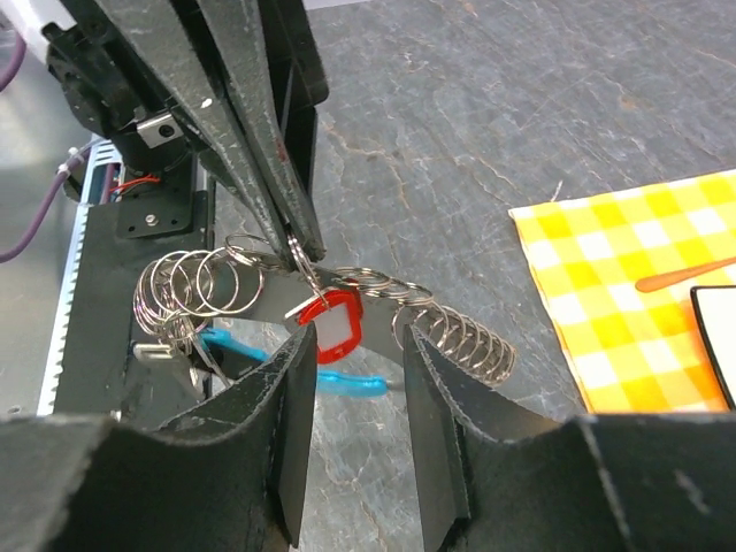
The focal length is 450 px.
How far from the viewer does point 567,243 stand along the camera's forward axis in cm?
38.1

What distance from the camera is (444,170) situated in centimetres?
43.8

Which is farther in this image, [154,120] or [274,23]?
[154,120]

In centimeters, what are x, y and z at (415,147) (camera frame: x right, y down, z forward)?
(5.1, -13.1, 45.6)

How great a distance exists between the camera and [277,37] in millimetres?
157

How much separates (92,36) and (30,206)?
0.212 meters

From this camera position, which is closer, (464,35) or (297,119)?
(297,119)

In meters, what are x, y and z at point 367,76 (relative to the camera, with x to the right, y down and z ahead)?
(0.002, -0.231, 0.516)

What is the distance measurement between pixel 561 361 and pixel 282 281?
0.263m

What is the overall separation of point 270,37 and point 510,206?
30.6 centimetres

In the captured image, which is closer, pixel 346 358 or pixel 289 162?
pixel 289 162

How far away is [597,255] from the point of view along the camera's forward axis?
0.375 m

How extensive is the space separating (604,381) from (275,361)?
291 millimetres

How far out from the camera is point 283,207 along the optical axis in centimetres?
13.6

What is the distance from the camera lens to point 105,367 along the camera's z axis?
13.95 inches

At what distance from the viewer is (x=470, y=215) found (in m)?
0.411

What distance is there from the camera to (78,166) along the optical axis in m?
0.471
